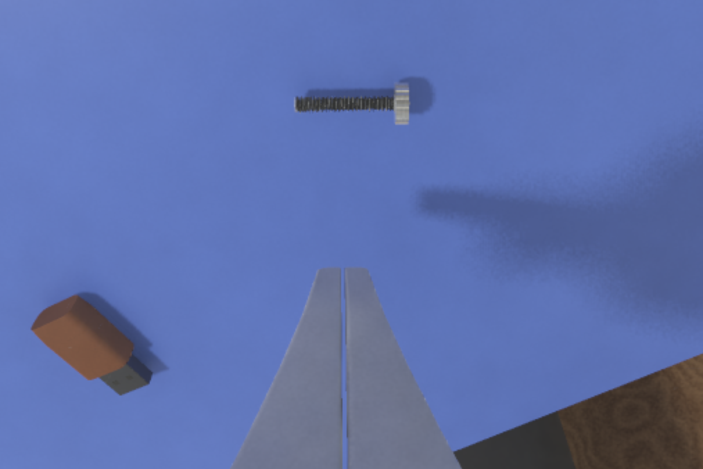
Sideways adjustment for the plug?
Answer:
Left: 73 mm
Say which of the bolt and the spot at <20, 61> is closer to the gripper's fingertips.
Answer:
The bolt
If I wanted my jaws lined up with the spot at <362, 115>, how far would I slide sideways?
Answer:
Right: 5 mm
